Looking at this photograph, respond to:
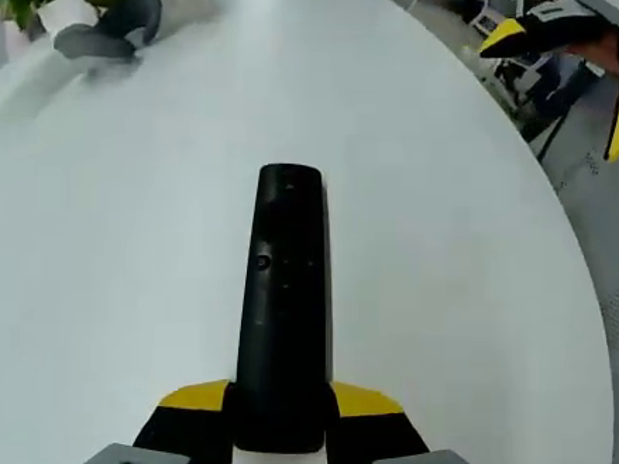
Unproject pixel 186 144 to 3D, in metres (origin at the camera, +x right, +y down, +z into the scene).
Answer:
(-0.091, -0.066, 0.203)

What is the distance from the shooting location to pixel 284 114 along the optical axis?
8.92 inches

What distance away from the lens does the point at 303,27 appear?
0.344 metres

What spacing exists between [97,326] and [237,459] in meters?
0.102

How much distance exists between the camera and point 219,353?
0.430 ft

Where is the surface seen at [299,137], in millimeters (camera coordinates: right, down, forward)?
(-7, -70, 213)

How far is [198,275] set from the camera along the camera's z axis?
15.1 centimetres

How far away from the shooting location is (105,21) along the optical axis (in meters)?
0.277

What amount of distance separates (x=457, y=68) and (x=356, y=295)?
1.152ft

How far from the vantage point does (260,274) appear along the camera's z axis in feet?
0.424

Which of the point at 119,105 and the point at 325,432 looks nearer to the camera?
the point at 325,432

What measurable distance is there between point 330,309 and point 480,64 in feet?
9.999

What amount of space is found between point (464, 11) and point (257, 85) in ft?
12.976

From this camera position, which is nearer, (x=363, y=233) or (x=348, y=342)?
(x=348, y=342)

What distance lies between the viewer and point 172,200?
0.575ft

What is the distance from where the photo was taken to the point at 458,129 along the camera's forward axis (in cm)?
24.1

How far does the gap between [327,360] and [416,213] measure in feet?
0.351

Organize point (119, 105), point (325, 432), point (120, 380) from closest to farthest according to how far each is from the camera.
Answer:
point (325, 432) → point (120, 380) → point (119, 105)

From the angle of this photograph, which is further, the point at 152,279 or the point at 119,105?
the point at 119,105

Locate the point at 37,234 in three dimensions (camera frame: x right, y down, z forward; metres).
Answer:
(-0.200, 0.002, 0.152)

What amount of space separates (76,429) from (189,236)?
0.135 meters

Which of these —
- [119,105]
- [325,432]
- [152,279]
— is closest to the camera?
[325,432]

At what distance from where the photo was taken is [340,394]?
94 mm
